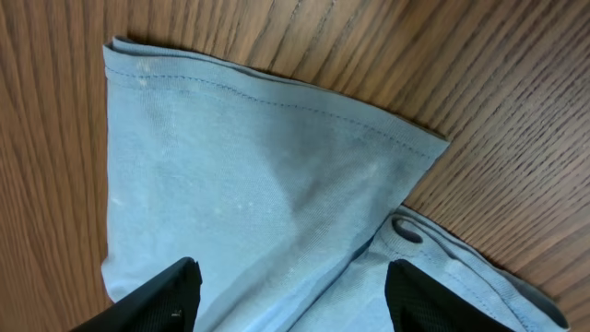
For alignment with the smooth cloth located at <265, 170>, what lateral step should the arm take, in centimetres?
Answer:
left: 1.4 cm
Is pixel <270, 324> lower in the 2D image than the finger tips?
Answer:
yes
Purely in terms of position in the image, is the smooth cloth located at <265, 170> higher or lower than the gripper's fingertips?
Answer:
higher
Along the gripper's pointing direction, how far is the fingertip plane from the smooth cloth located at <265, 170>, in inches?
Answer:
about 2.5 in
